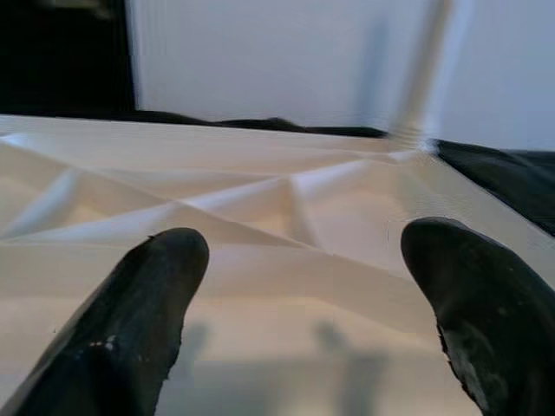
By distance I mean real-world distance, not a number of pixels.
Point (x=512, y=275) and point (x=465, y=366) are 1 inch apart.
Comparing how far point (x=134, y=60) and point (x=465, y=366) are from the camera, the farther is point (x=134, y=60).
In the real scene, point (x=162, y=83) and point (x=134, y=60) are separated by 2 inches, point to point.
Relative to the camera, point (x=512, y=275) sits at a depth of 3 inches.
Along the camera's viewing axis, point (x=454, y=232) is 3 inches out.
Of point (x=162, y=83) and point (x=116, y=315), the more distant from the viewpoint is point (x=162, y=83).
